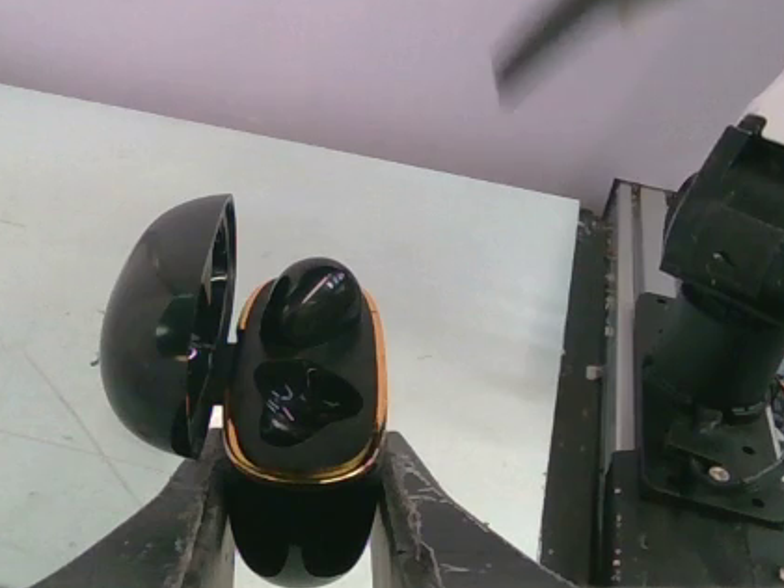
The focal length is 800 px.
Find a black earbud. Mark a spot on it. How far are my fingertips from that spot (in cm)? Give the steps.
Where the fingertips would meet: at (312, 445), depth ≈ 14.9 cm
Black earbud: at (317, 296), depth ≈ 12.4 cm
Ahead = object depth - fingertip depth = 12.4 - 14.9 = -2.5 cm
Right of the fingertips ≈ 0.1 cm
Down from the fingertips ≈ -2.6 cm
Total distance = sqrt(ahead^2 + right^2 + down^2) = sqrt((-2.5)^2 + 0.1^2 + (-2.6)^2) = 3.6 cm
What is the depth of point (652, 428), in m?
0.422
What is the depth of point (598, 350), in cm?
52.6
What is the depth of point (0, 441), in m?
0.389
